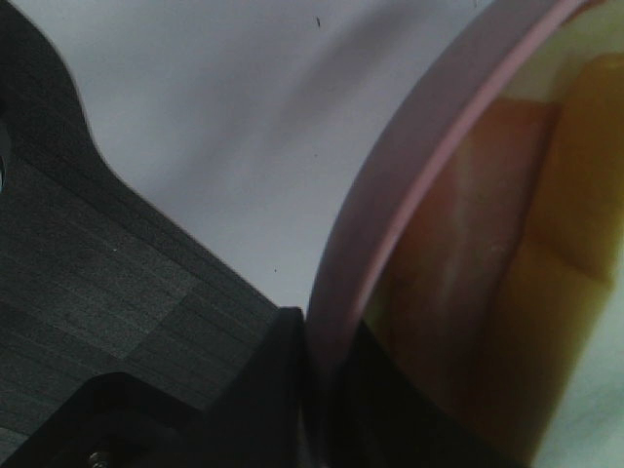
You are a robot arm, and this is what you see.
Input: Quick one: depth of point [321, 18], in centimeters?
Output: 21.9 centimeters
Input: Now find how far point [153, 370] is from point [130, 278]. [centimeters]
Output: 29.6 centimeters
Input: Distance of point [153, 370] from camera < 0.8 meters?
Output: no
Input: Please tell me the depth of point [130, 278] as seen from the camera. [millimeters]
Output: 1119 millimeters
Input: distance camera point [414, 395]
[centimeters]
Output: 7.8 centimeters
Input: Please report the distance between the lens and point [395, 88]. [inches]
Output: 9.8 inches
